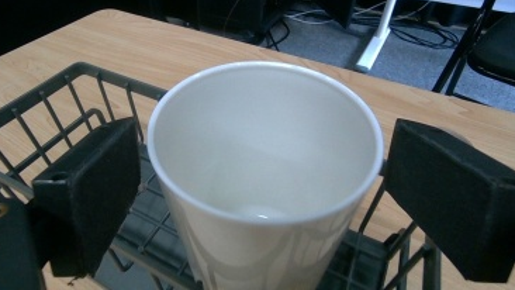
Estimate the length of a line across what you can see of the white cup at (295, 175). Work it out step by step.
Real size ≈ 5.8 cm
Endpoints: (158, 175), (376, 175)
Apparent size = 376 − 158 = 218 px
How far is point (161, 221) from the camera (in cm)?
20.3
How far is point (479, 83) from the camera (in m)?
1.331
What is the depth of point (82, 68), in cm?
21.6
